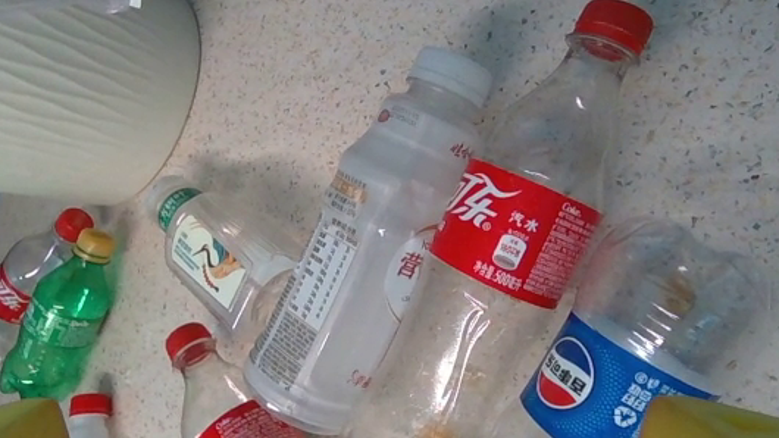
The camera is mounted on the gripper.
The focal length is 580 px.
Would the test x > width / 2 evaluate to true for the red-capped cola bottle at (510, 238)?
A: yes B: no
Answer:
A
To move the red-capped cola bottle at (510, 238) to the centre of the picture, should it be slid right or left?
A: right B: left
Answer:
B
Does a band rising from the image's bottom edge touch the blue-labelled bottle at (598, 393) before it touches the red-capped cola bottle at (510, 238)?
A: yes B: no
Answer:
A
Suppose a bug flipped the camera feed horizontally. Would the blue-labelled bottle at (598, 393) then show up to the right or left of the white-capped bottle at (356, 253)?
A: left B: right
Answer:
A
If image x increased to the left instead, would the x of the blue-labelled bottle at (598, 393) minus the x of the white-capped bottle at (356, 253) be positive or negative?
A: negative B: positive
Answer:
A
